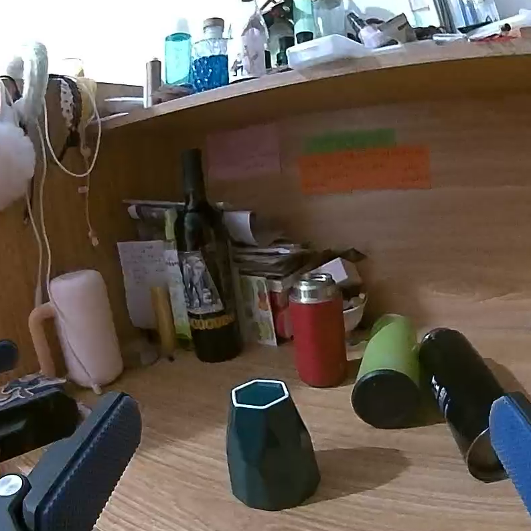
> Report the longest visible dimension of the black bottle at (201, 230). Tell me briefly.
It measures roughly 30 cm.
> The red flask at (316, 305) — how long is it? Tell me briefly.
About 13 cm.
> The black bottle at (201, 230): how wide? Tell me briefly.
My estimate is 7 cm.
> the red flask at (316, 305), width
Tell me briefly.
The red flask at (316, 305): about 6 cm.
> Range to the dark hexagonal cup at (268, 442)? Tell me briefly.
28 cm or so.
